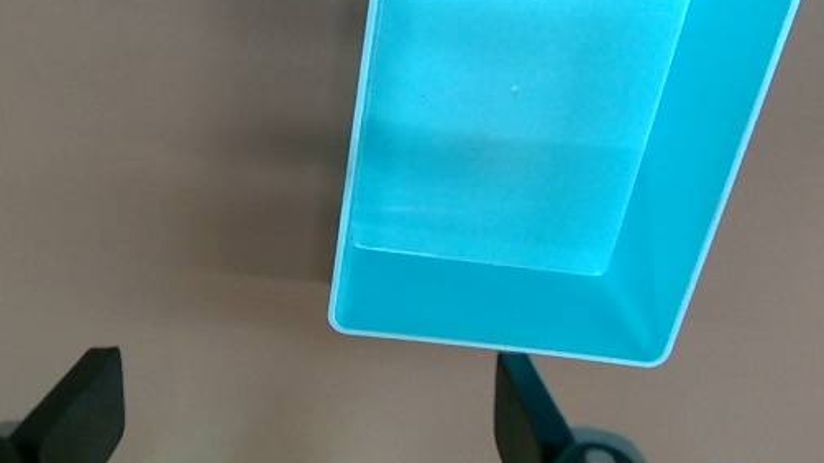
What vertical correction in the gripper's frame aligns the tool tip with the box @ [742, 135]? The up/down offset of the box @ [742, 135] from the tool axis, in gripper coordinates, is 3.5 cm up.
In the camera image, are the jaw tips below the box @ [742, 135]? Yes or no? Yes.
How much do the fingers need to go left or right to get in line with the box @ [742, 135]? 24.7 cm to the right to line up with the box @ [742, 135].
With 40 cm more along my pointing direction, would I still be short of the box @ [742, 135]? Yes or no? no
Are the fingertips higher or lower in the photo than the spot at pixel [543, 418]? In the photo, the fingertips appear higher than the spot at pixel [543, 418].
